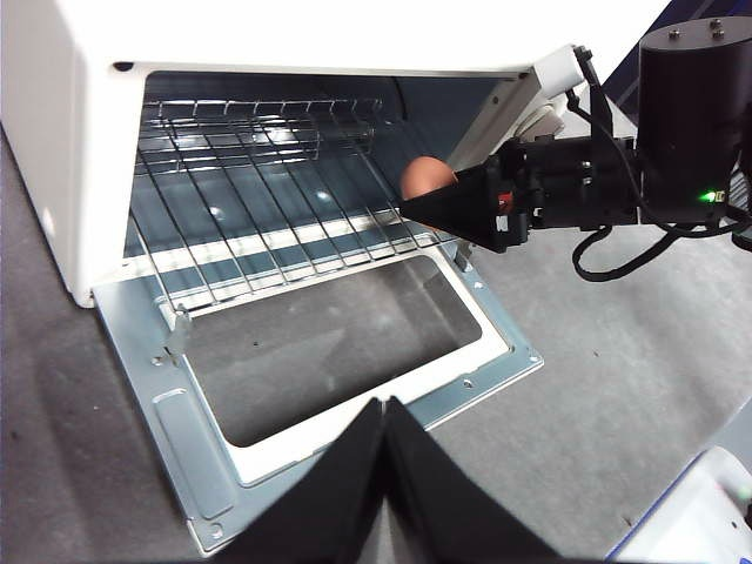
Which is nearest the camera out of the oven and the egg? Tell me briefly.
Should be the oven.
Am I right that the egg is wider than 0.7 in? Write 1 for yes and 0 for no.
1
